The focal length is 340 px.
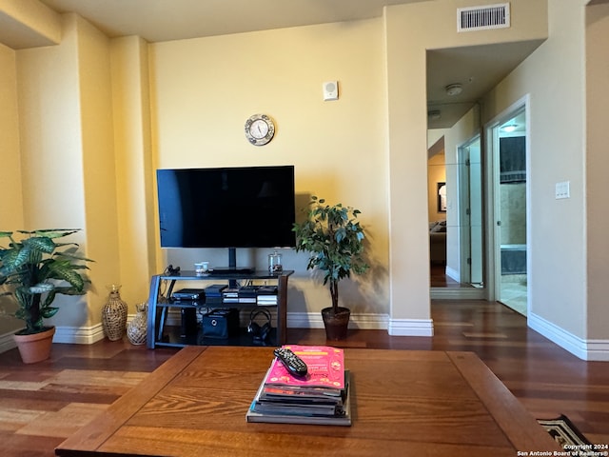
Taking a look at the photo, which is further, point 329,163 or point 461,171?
point 461,171

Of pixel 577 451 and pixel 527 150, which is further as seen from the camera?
pixel 527 150

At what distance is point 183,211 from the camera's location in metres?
2.86

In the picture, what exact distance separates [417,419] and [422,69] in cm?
263

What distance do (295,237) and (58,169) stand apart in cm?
209

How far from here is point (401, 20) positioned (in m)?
2.72

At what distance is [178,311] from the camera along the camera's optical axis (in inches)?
128

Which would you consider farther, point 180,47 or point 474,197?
point 474,197

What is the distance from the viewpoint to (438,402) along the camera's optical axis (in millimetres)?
984

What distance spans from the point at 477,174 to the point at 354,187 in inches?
82.0

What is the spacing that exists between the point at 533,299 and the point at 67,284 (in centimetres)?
407

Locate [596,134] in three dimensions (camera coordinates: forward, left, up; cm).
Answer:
(221, -192, 62)

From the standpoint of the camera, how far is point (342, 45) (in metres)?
2.95

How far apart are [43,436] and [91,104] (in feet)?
8.26

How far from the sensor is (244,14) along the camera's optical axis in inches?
110

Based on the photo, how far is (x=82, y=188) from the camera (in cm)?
282

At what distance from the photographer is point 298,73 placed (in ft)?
9.89

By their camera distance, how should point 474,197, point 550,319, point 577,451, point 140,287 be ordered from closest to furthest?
point 577,451, point 550,319, point 140,287, point 474,197

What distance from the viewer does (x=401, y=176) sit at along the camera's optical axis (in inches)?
109

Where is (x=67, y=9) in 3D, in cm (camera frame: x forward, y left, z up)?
(270, 191, 176)

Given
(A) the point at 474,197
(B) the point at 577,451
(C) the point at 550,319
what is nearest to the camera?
(B) the point at 577,451

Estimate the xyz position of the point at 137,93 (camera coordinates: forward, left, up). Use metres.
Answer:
(3.10, 1.54, 1.24)

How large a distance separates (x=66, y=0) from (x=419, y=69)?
9.22 ft
